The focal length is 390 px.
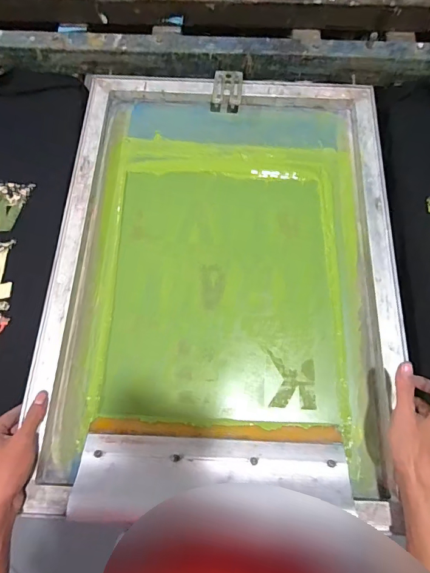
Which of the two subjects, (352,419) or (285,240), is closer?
(352,419)

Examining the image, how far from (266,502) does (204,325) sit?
0.798 feet

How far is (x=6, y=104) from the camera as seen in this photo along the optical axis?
2.895 feet

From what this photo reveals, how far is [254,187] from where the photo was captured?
655 millimetres

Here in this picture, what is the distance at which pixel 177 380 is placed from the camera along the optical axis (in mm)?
552

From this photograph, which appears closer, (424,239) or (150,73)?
(424,239)

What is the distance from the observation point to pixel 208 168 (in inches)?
26.36

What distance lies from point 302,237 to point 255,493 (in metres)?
0.376

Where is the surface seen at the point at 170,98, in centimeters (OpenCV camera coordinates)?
(-8.3, -34.9, 72.6)

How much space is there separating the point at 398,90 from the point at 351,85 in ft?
0.352

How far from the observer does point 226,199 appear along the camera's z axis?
0.648 metres

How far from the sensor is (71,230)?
24.08 inches

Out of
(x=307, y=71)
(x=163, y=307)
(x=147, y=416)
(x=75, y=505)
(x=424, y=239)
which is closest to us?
(x=75, y=505)

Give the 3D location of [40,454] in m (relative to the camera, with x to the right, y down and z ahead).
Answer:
(-0.225, 0.216, 0.502)

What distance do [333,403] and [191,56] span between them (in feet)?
2.145

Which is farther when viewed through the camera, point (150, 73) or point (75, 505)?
point (150, 73)

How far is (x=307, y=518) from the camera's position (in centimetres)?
46.2

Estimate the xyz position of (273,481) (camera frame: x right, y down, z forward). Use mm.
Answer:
(71, 237, 475)

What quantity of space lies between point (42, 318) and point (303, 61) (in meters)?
0.645

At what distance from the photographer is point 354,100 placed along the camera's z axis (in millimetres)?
711

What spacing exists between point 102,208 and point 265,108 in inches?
13.81

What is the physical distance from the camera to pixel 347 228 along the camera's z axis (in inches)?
25.04

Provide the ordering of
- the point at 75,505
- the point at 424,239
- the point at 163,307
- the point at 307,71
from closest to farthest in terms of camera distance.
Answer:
the point at 75,505 → the point at 163,307 → the point at 424,239 → the point at 307,71
